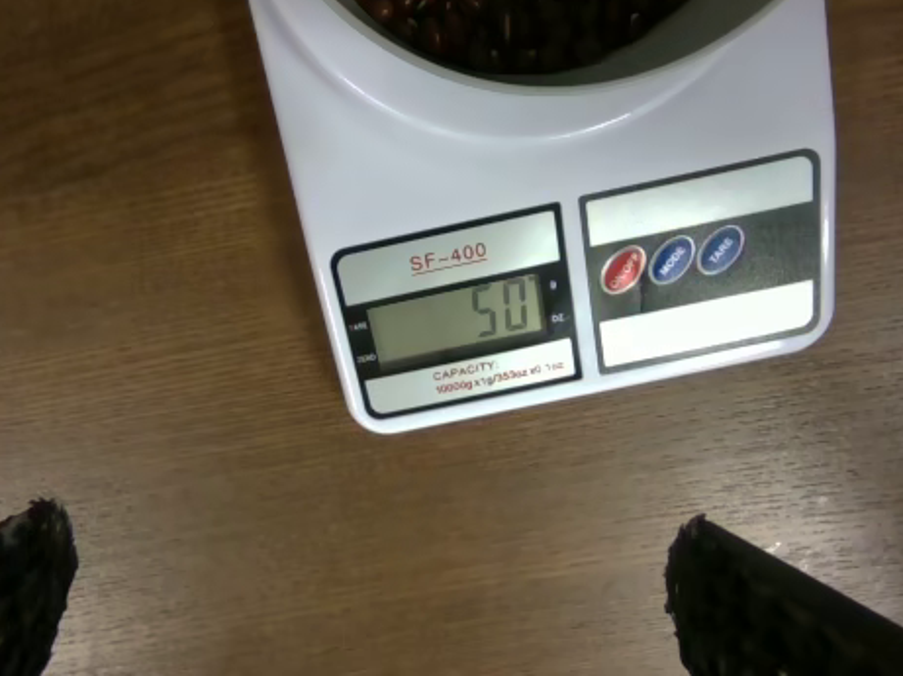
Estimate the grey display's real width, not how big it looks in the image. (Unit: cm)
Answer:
Around 1.8 cm, I'd say.
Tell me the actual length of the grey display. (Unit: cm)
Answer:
It's about 5.1 cm long.
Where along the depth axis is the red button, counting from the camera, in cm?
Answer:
The depth is 18.8 cm.
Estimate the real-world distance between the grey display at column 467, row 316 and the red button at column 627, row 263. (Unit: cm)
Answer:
5.0 cm
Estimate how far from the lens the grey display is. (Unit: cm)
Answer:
Approximately 19.3 cm.
